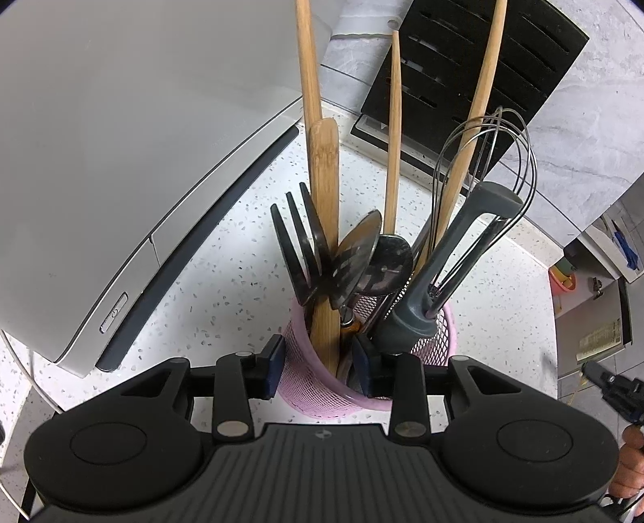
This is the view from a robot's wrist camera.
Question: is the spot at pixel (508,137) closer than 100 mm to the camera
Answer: no

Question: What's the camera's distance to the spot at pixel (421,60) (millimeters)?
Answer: Around 231 mm.

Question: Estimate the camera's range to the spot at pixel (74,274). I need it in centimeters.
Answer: Roughly 10.3 cm.

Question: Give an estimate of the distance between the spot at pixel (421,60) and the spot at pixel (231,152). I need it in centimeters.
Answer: Close to 19.7 cm.

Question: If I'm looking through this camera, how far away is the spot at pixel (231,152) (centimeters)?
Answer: That's 22.2 cm.

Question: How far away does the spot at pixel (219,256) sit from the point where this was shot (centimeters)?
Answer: I'd say 24.1 cm.

